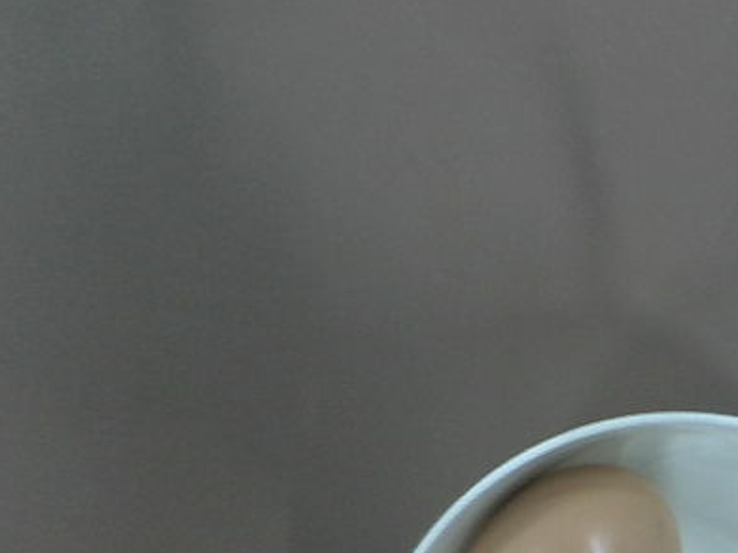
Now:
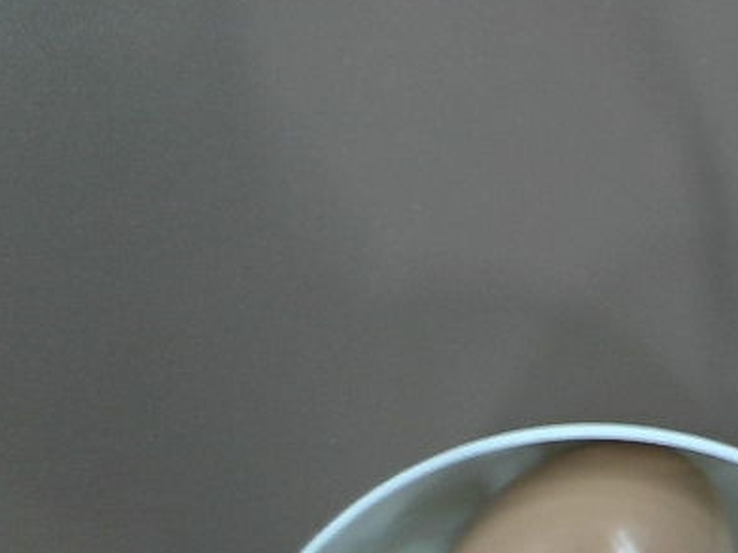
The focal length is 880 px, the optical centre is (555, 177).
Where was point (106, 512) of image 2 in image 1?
[240, 492]
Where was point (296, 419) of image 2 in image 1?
[406, 414]
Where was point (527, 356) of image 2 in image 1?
[604, 364]
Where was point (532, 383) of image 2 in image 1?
[608, 386]
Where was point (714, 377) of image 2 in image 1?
out of view
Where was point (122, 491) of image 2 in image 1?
[254, 475]
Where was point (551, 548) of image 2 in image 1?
[640, 515]
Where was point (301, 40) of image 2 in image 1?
[417, 95]
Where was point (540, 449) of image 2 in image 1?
[624, 438]
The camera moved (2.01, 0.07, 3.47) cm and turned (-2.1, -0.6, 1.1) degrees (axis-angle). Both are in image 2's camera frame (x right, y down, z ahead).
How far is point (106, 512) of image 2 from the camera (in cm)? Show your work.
In image 1: (240, 492)
Lens distortion: small
Without the rotation = (240, 492) rotated by (2.1, 0.6, -1.1) degrees = (260, 461)
Disparity in x = 260 - 106 = 154 px
Pixels from centre = 260 - 555 = -295 px
Depth = (focal length * move right - pixels from centre * move ahead) / disparity = (880 * 2.01 - (-295) * 3.47) / 154 = (1768.8 - (-1023.65)) / 154 = 2792.45 / 154 = 18.1 cm
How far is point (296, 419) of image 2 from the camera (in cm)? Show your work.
In image 1: (406, 414)
Lens distortion: small
Without the rotation = (406, 414) rotated by (2.1, 0.6, -1.1) degrees = (421, 382)
Disparity in x = 421 - 296 = 125 px
Pixels from centre = 421 - 555 = -134 px
Depth = (focal length * move right - pixels from centre * move ahead) / disparity = (880 * 2.01 - (-134) * 3.47) / 125 = (1768.8 - (-464.98)) / 125 = 2233.78 / 125 = 17.9 cm
